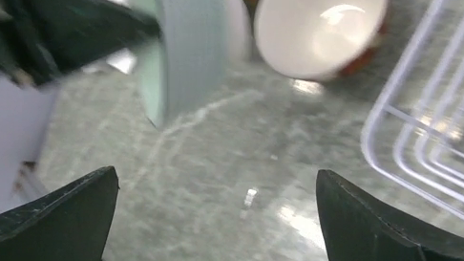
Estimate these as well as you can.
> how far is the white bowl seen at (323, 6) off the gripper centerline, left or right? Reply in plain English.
Measured sideways from the fingers, the position of the white bowl seen at (323, 6) is 3.7 inches right.
